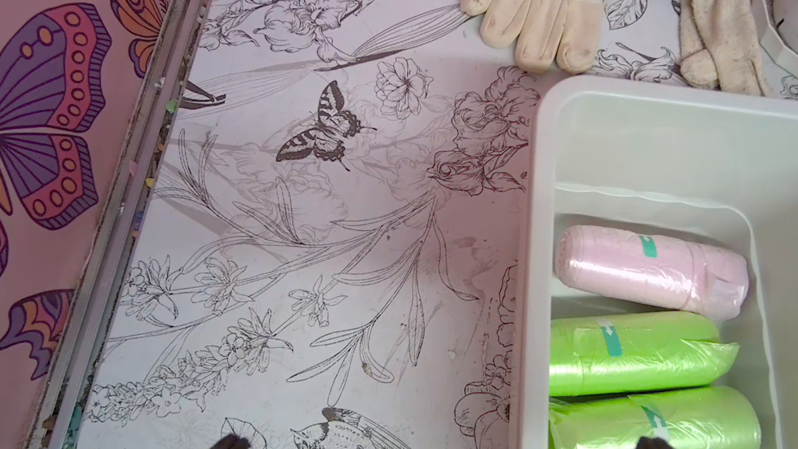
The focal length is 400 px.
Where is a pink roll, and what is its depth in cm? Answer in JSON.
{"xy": [656, 269], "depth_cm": 29.5}
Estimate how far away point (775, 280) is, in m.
0.282
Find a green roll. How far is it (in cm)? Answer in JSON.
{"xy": [664, 349], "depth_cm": 28.0}
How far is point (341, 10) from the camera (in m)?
0.400
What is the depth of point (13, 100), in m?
0.293
